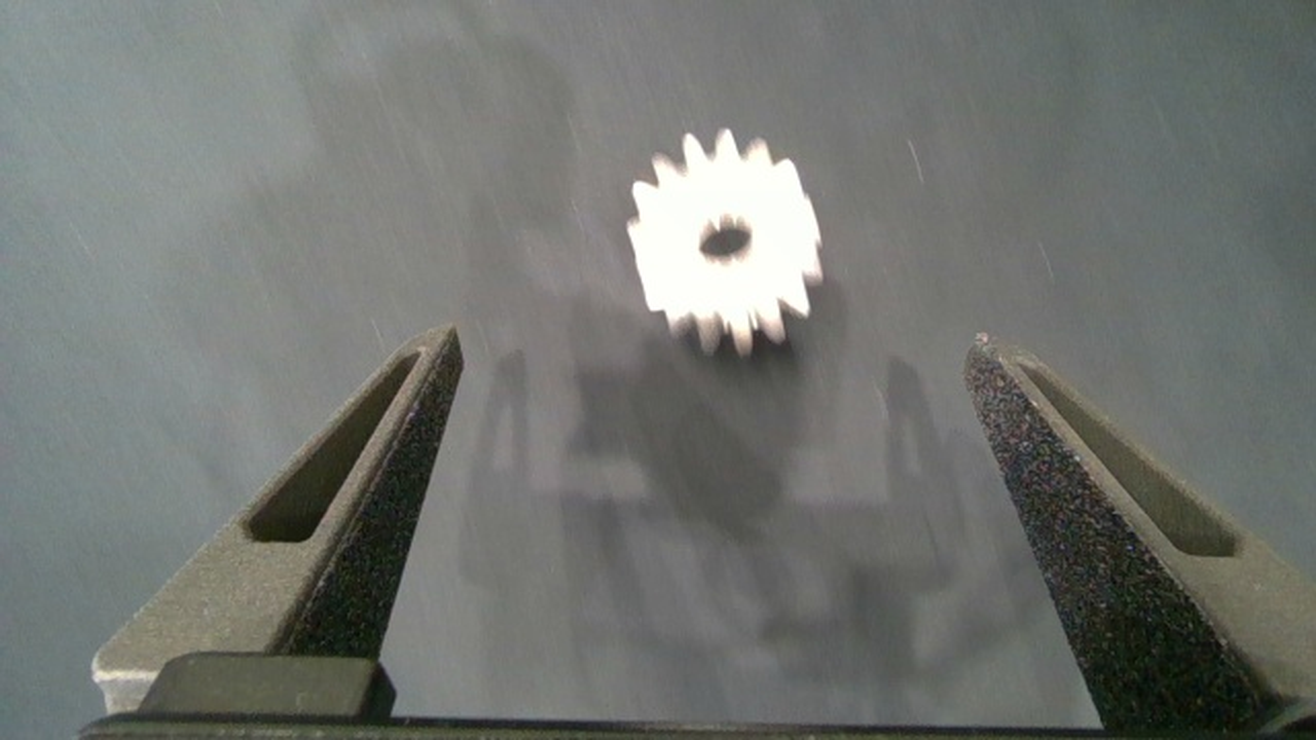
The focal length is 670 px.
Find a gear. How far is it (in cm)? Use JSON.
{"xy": [724, 229], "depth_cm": 15.5}
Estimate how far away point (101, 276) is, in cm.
17.1
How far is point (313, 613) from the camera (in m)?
0.07
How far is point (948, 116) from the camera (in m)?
0.17
